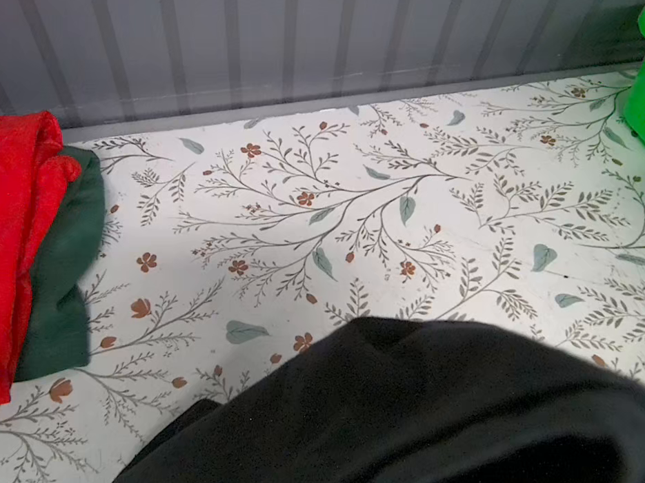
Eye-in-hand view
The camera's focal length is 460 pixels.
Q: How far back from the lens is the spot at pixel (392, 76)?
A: Approximately 0.536 meters.
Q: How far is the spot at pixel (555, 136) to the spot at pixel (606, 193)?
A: Best guess: 0.076 meters.
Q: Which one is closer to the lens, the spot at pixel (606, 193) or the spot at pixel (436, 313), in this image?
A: Going with the spot at pixel (436, 313).
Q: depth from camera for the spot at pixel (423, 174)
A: It's 0.451 meters away.
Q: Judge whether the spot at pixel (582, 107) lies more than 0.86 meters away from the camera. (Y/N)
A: N
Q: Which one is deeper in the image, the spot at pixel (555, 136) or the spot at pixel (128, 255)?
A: The spot at pixel (555, 136) is further away.
